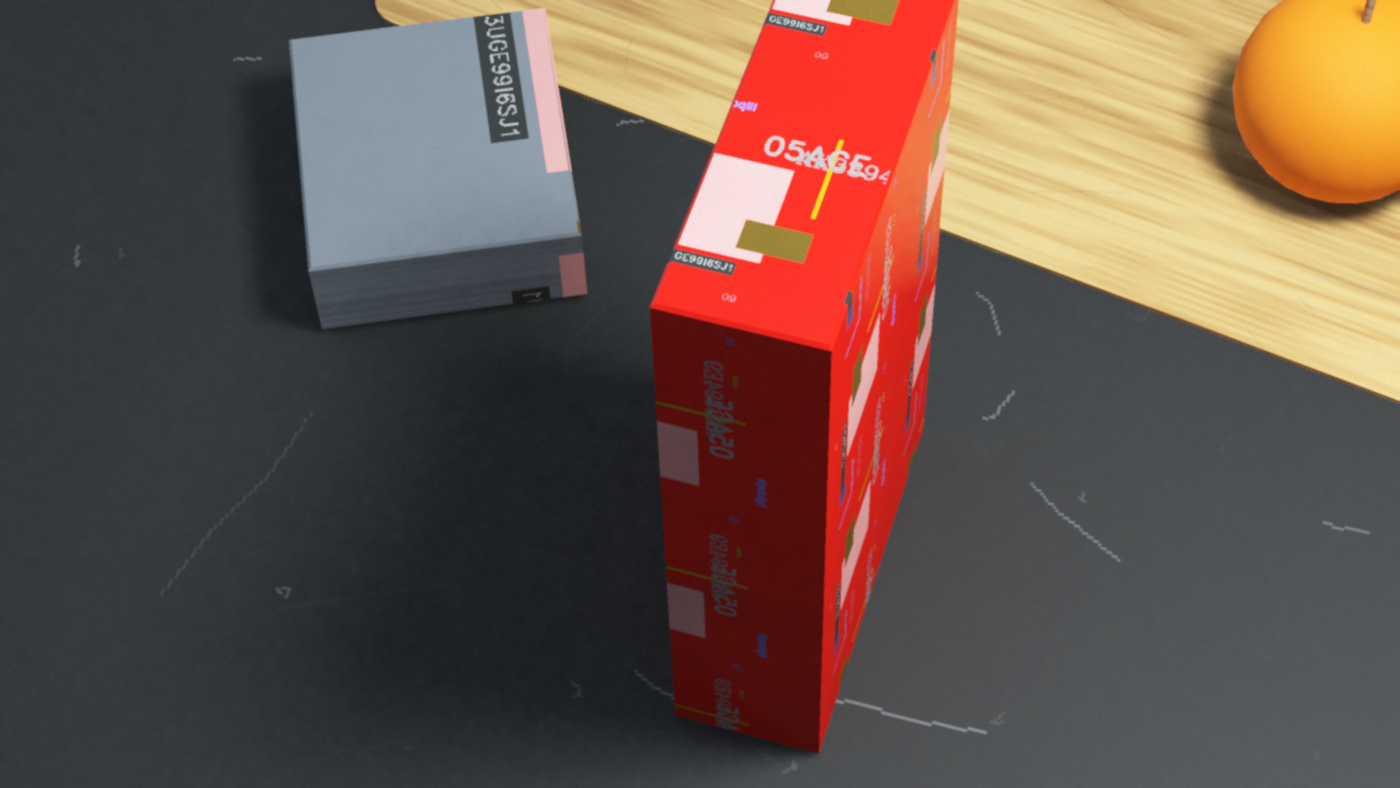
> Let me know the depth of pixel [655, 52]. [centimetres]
About 77.4 centimeters.
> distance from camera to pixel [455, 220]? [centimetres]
70.6 centimeters, roughly.
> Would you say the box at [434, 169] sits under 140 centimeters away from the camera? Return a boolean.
true
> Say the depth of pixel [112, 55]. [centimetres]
Around 77.9 centimeters.
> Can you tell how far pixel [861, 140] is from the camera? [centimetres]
Roughly 53.8 centimeters from the viewpoint.
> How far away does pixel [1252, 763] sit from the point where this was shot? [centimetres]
The camera is 64.3 centimeters from pixel [1252, 763].
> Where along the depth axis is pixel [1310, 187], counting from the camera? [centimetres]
I'd say 71.5 centimeters.
